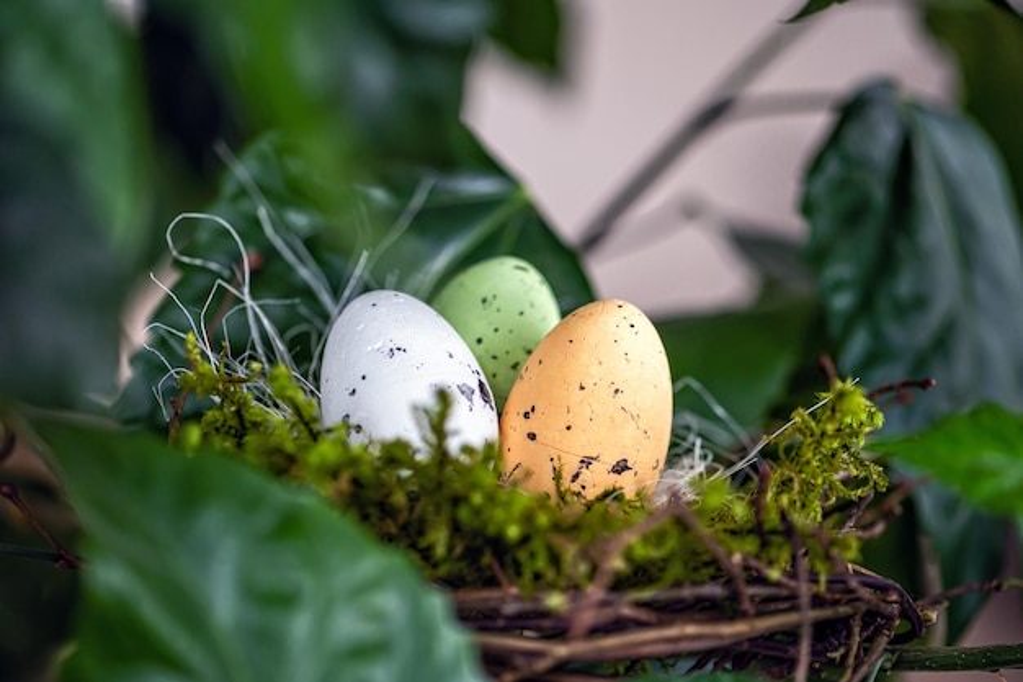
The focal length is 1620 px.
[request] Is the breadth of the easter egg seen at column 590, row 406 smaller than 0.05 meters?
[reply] yes
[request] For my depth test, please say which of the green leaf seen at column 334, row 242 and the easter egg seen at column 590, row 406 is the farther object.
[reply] the green leaf
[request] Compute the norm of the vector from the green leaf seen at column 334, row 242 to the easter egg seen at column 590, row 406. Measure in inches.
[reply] about 4.0 inches
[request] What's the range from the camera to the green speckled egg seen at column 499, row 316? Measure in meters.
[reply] about 0.328 meters
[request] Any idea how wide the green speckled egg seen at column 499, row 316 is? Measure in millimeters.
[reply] about 29 millimeters
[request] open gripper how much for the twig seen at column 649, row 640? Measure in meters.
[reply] about 0.004 meters
